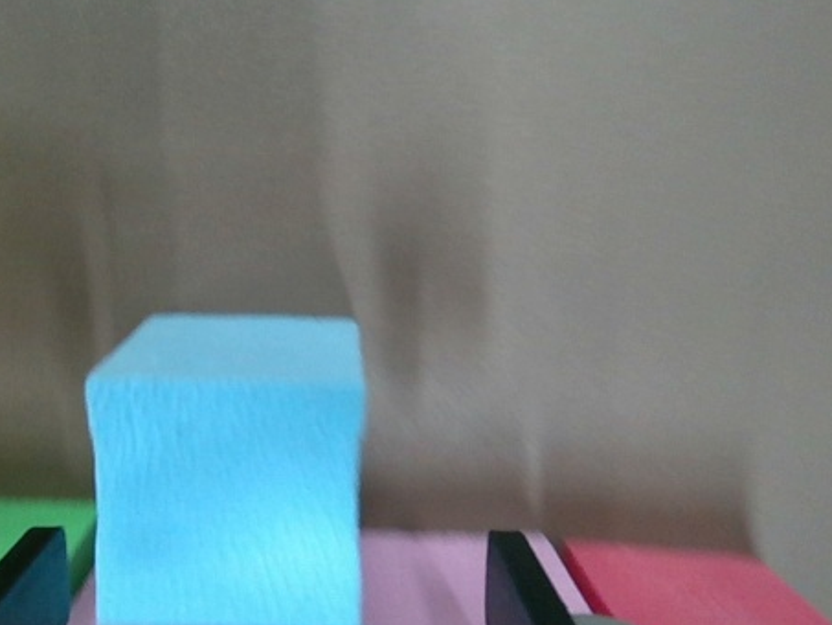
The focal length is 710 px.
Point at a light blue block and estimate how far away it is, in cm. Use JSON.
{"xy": [228, 478], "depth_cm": 14.6}
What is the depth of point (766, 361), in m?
0.20
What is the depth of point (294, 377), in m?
0.15
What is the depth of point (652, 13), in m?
0.19
